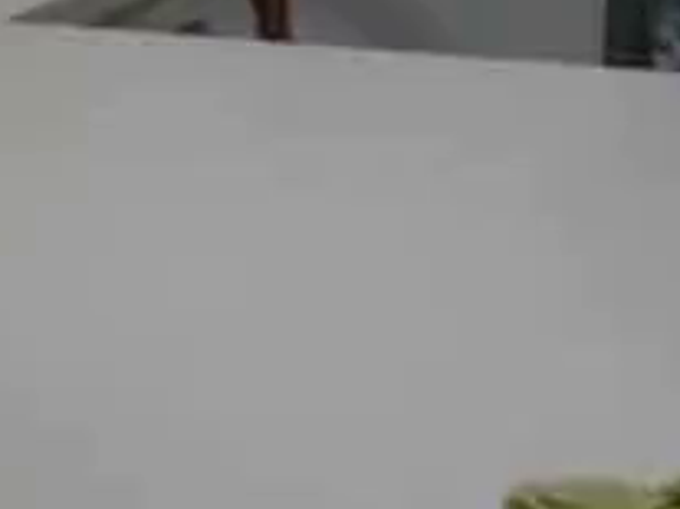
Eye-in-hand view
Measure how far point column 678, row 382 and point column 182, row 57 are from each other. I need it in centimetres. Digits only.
39.6
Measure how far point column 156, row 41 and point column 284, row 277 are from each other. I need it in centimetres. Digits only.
30.7
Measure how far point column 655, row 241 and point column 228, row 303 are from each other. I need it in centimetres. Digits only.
15.9
